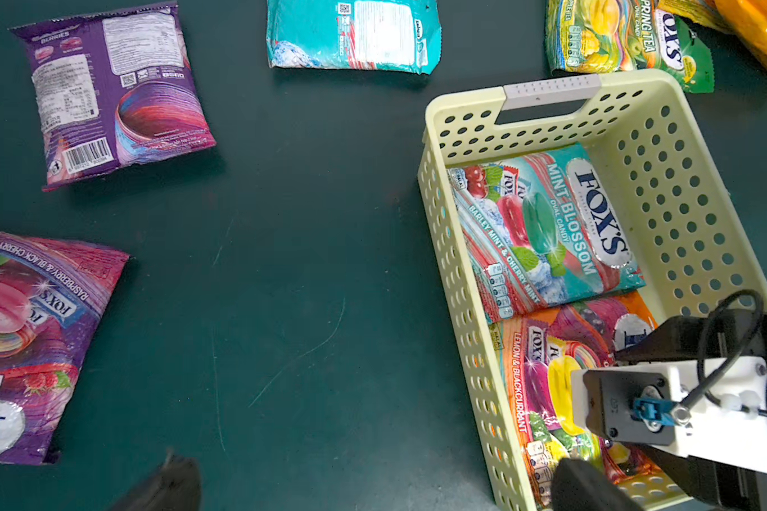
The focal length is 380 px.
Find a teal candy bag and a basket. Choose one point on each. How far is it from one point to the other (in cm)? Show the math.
Teal candy bag: pixel (353, 11), depth ≈ 36.1 cm
Basket: pixel (635, 126), depth ≈ 33.2 cm
Gap in the image plane ≈ 27.3 cm
Depth gap = 36.1 − 33.2 = 2.9 cm
Distance = √(gap in the image plane² + depth gap²) = √(27.3² + 2.9²) = 27.5 cm
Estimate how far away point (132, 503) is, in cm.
7.9
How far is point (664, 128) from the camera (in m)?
0.31
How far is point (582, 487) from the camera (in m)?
0.08
